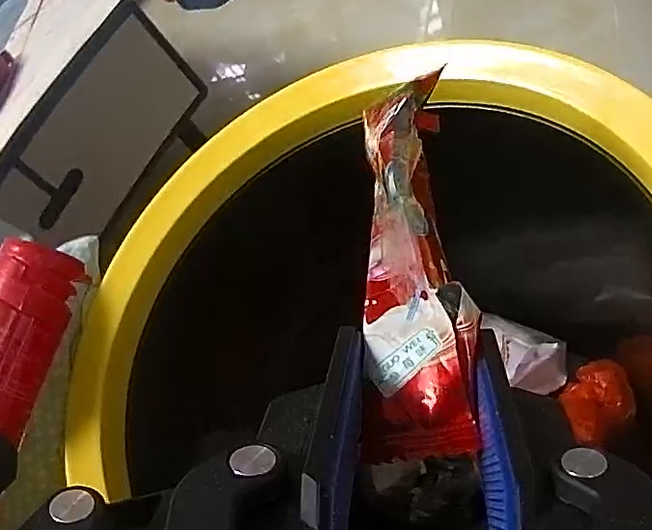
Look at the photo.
the red crinkled snack wrapper at (409,226) → the canister at (3,342) length: 109 millimeters.
the red crinkled snack wrapper at (409,226) depth from viewpoint: 125 millimeters.
range to the canister at (3,342): 140 millimeters.
the point at (288,226) z-depth: 299 millimeters.
the point at (508,112) depth estimate: 220 millimeters.
